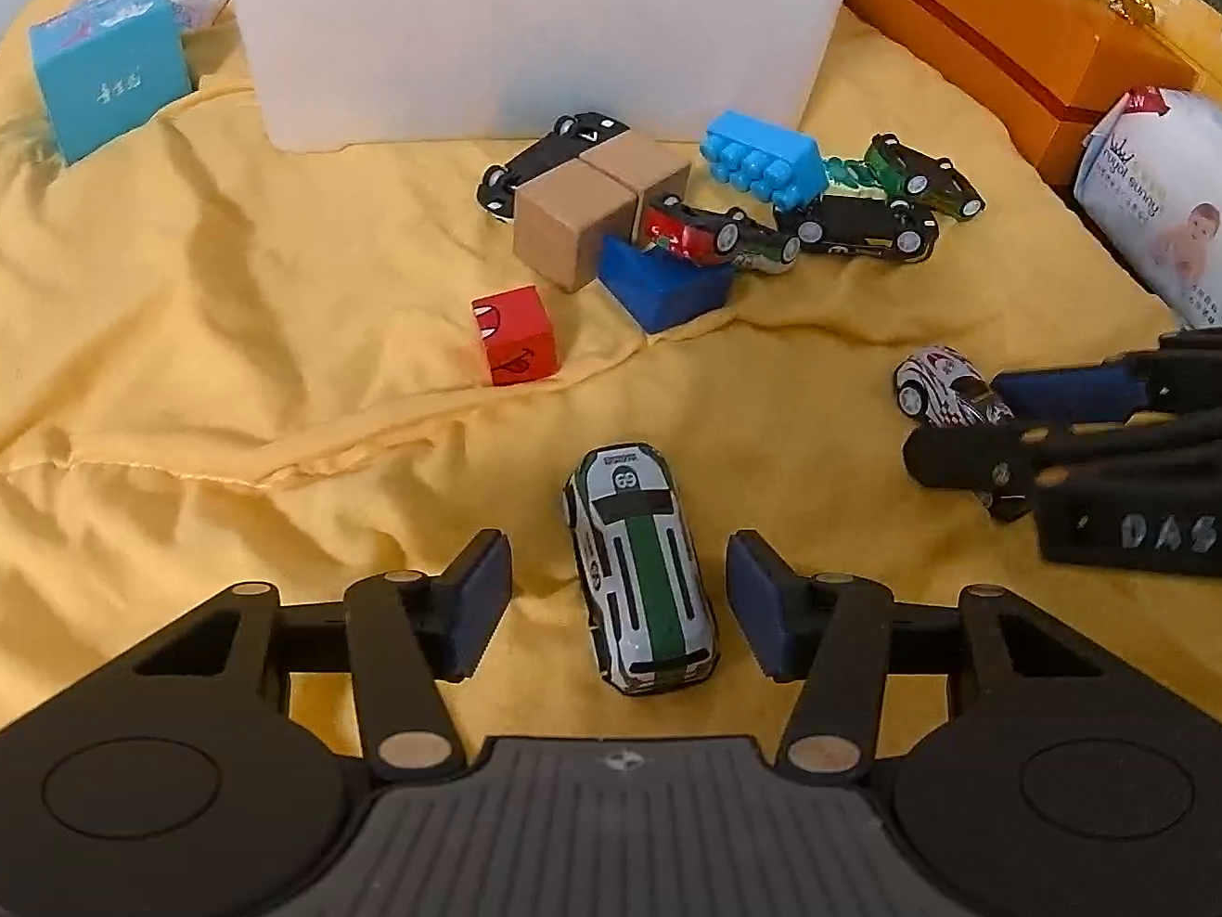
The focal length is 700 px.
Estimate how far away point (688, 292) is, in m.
0.21
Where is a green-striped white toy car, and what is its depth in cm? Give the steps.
Position in the image: (642, 571)
Opposite edges: (580, 581), (696, 556)
Span in pixels = sqrt((696 - 580)^2 + (581 - 556)^2) = 119 px
Physical span: about 2.7 cm
Depth = focal length * physical span / span in pixels = 700 * 2.7 / 119 = 15.9 cm
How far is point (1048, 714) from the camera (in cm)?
6.0
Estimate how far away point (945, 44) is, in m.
0.36
